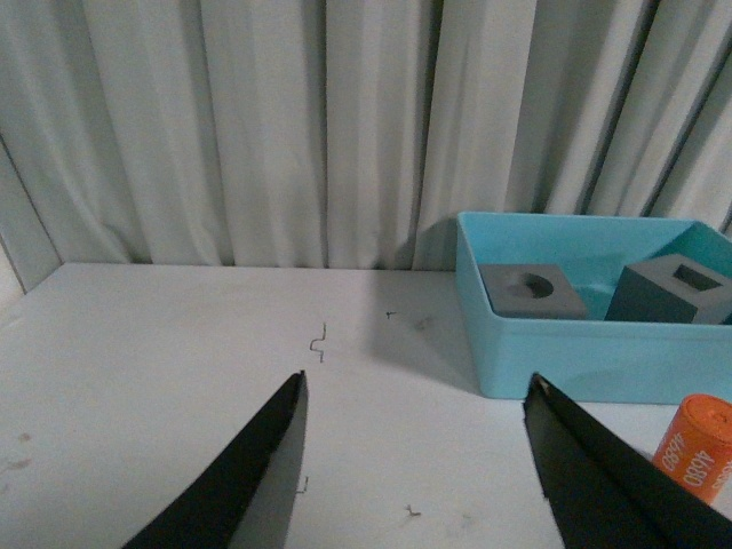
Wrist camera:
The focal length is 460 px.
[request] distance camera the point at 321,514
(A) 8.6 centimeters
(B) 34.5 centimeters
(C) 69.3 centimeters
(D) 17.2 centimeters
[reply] (B)
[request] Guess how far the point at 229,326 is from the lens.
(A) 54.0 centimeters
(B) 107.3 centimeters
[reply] (A)
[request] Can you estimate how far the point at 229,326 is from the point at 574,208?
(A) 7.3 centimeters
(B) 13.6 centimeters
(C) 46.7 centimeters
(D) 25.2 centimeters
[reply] (C)
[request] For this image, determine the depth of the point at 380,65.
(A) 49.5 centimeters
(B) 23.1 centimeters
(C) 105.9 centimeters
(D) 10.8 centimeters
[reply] (A)
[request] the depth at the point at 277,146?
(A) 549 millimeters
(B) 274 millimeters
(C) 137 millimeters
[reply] (A)
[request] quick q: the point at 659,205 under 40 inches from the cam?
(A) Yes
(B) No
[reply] (A)
